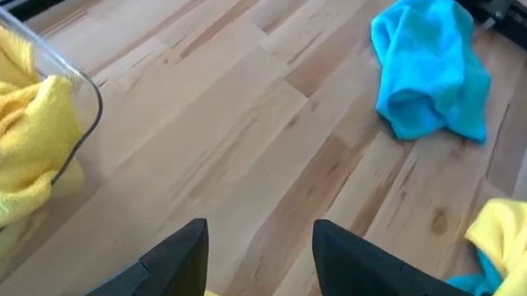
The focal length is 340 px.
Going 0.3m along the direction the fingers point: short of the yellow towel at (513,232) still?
No.
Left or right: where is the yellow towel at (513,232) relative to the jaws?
right
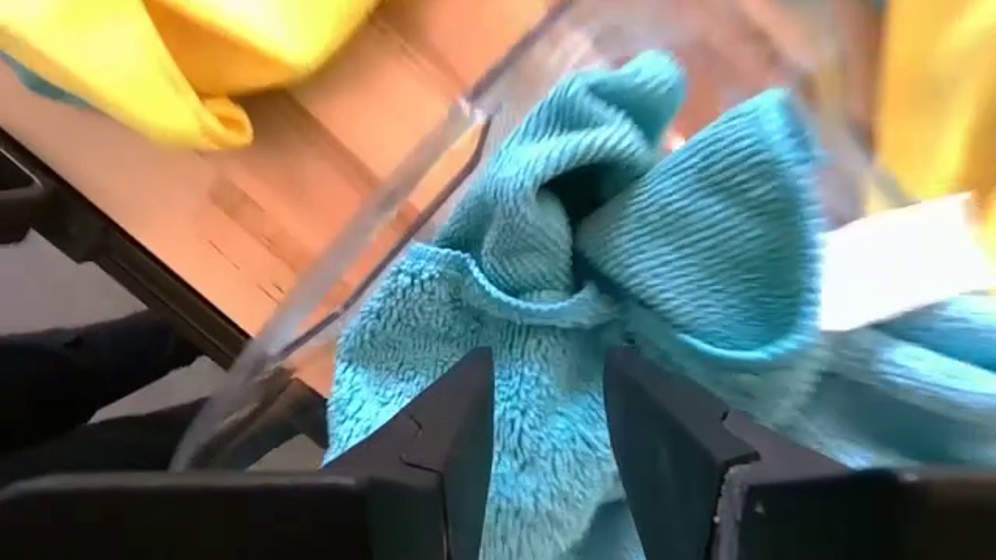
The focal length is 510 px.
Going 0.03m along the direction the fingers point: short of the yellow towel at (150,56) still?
Yes.
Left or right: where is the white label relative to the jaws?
right
